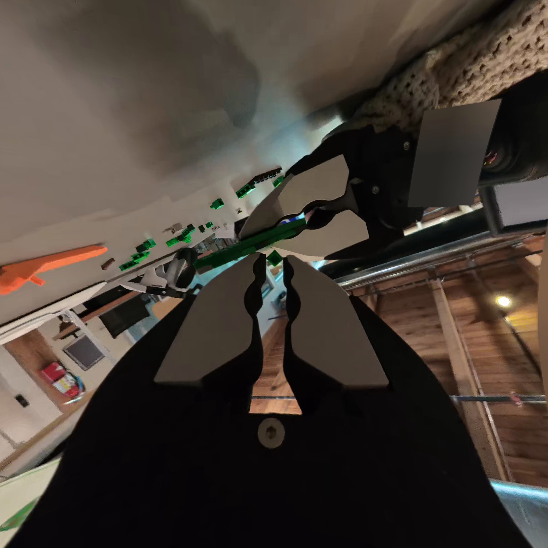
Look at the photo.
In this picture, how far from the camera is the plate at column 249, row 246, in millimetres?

The camera is 120 millimetres from the plate at column 249, row 246.

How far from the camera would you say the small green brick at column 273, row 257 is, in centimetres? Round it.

Around 16 centimetres.

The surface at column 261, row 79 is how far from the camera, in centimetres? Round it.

I'd estimate 10 centimetres.

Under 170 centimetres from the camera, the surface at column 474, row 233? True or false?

false

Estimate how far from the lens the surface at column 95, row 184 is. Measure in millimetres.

It's roughly 104 millimetres from the lens.

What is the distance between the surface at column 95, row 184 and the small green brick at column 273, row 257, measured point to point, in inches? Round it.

Straight line: 4 inches.

